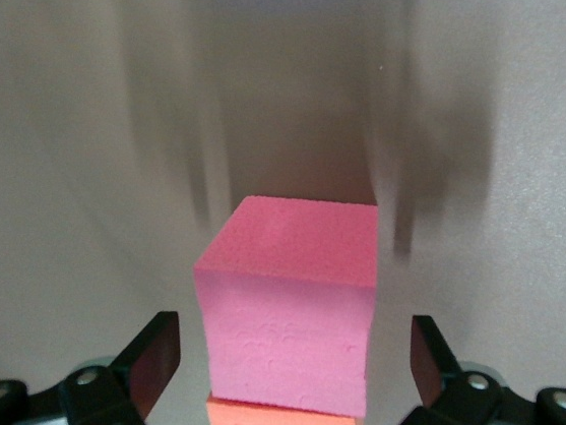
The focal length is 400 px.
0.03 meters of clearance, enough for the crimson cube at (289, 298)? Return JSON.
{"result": false}

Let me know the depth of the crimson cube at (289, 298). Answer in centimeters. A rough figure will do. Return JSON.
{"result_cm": 13}

